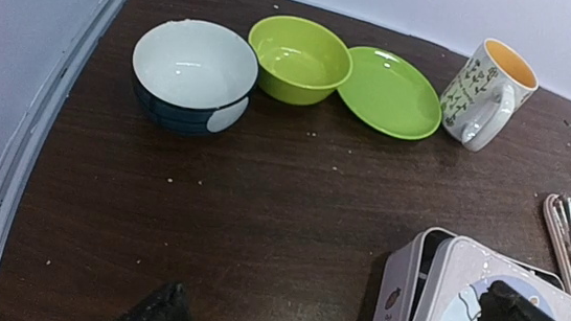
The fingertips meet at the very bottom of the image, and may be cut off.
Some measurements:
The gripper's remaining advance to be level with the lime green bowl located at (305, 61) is 13.2in.
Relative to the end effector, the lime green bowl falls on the left.
